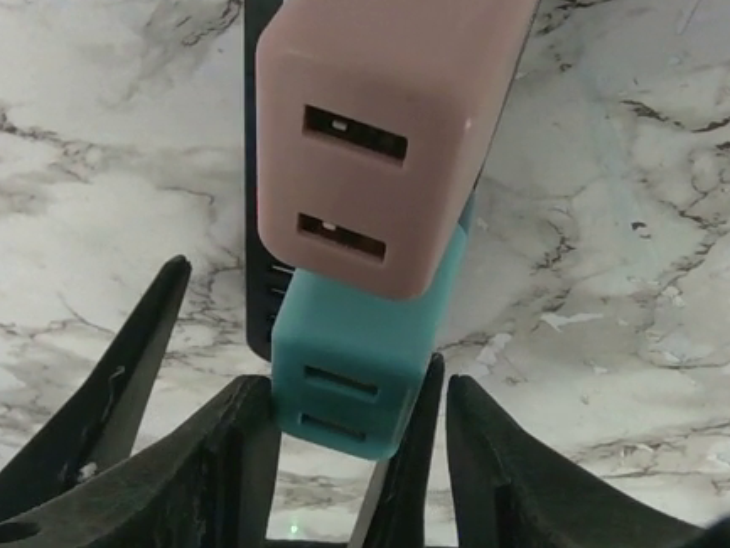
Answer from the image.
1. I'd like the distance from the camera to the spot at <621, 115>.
about 16.0cm
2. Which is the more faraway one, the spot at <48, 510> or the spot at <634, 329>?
the spot at <634, 329>
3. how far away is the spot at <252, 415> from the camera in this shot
about 12.2cm
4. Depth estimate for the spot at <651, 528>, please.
about 7.0cm
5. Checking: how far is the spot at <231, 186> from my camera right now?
about 21.1cm
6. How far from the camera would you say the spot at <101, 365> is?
about 17.3cm
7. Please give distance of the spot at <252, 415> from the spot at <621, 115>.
about 10.2cm
